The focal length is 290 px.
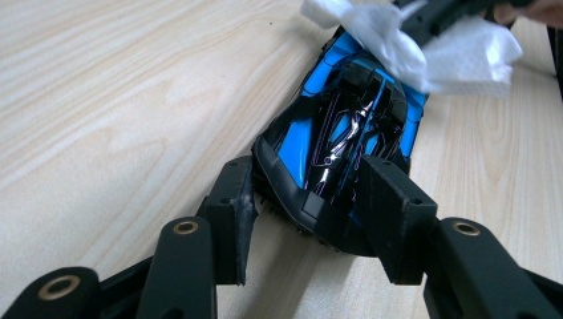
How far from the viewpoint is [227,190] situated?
75 mm

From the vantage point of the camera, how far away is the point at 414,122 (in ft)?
0.449

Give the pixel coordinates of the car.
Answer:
(345,133)

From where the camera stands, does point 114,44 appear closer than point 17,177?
No

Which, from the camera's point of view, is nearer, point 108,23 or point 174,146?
point 174,146

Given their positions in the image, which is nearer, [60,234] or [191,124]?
[60,234]

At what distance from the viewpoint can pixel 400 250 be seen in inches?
2.76

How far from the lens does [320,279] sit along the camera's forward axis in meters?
0.116

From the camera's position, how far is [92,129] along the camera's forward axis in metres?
0.123

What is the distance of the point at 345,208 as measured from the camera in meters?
0.091

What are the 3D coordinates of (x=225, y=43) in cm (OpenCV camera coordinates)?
(-3.4, -7.1, 17.6)

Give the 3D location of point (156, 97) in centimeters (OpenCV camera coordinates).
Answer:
(-6.1, -3.0, 14.1)

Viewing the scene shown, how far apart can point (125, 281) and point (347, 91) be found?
96mm

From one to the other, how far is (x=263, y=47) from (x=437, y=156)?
12.8cm

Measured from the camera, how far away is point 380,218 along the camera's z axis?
0.078m

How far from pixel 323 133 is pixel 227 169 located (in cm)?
3.6

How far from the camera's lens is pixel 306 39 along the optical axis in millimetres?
202

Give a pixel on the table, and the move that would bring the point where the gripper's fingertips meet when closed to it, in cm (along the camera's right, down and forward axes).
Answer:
[120,100], offset (-8.6, -3.4, 2.2)

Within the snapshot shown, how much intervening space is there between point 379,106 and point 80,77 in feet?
0.449
